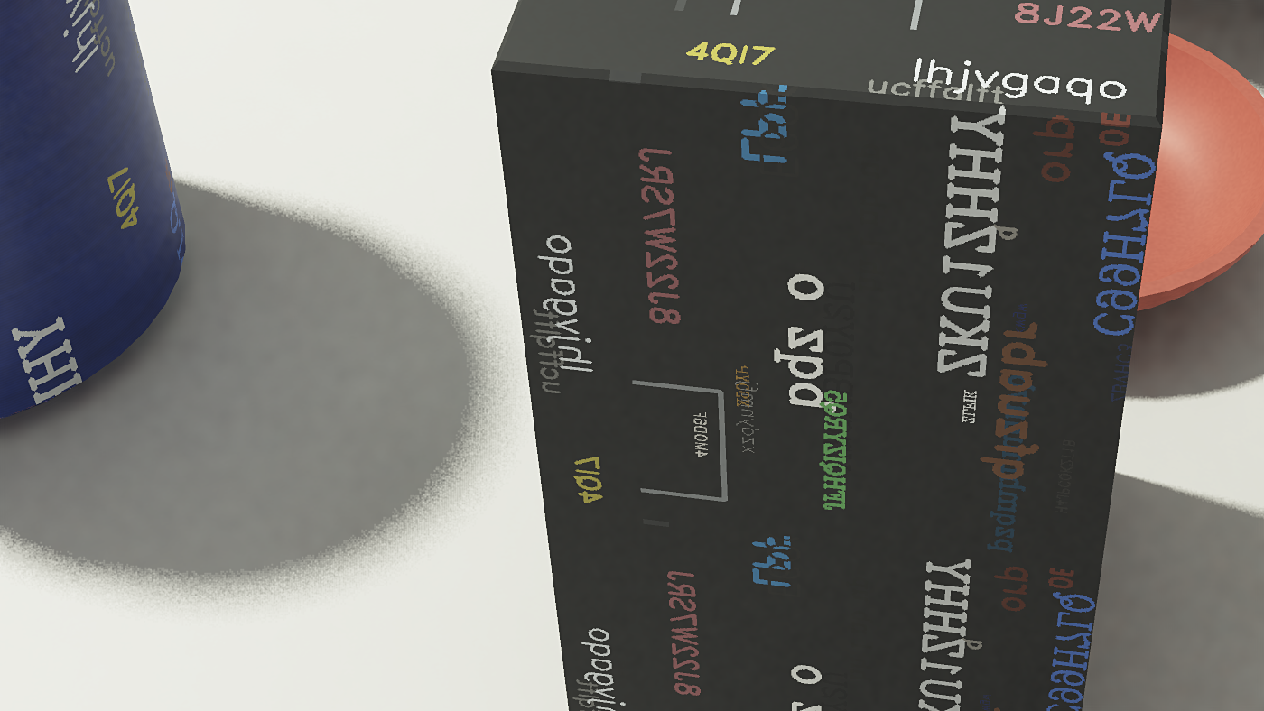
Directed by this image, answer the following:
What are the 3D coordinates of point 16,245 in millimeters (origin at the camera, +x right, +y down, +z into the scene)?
(-99, -18, 379)

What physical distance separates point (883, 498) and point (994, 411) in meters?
0.022

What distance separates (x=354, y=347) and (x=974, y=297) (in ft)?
0.563

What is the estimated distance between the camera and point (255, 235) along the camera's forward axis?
43.8 cm

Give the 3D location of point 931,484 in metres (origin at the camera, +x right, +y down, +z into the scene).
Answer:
(0.037, 0.016, 0.292)

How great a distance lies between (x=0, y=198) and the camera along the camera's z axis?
37.1 cm

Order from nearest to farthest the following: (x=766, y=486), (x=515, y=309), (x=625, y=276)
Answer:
(x=625, y=276) → (x=766, y=486) → (x=515, y=309)

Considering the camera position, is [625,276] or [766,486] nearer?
[625,276]

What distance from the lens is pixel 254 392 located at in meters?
0.408

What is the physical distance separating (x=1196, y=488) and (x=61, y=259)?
0.190 m

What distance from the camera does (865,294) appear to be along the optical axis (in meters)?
0.271

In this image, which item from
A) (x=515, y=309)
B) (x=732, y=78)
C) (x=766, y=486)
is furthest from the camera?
(x=515, y=309)

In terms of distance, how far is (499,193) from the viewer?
1.451ft

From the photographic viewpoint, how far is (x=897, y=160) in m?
0.256

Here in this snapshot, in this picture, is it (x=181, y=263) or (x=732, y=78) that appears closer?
(x=732, y=78)

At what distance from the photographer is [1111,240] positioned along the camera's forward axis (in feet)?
0.846

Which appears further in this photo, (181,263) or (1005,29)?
(181,263)

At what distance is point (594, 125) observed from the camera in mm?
261

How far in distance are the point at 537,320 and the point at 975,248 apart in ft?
0.182

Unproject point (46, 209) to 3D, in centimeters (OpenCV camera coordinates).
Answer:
(-9.5, -2.4, 37.9)

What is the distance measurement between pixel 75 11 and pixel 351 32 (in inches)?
4.59

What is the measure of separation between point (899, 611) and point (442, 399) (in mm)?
119

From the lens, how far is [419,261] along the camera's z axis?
43.0 cm
